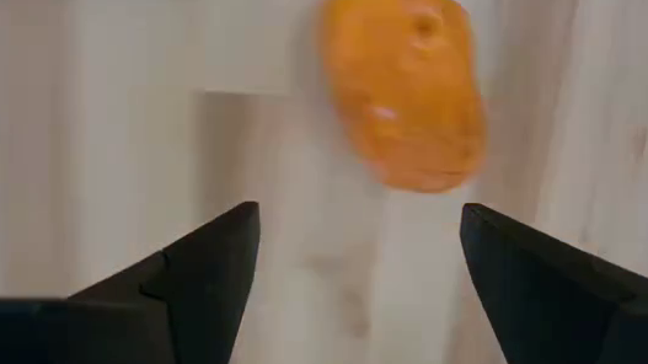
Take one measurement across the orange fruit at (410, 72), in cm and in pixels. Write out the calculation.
Physical size ≈ 5.4 cm
Endpoints: (330, 88), (475, 60)
Apparent size = √((475 − 330)² + (88 − 60)²) = 148 px
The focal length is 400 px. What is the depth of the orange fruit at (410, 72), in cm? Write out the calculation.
Distance = focal length × physical size / apparent size = 400 × 5.4 / 148 = 14.6 cm
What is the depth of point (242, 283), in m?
0.091
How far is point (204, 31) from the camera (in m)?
0.171
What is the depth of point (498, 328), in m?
0.088
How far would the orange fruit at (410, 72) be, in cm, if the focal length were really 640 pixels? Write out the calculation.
Distance = focal length × physical size / apparent size = 640 × 5.4 / 148 = 23.4 cm
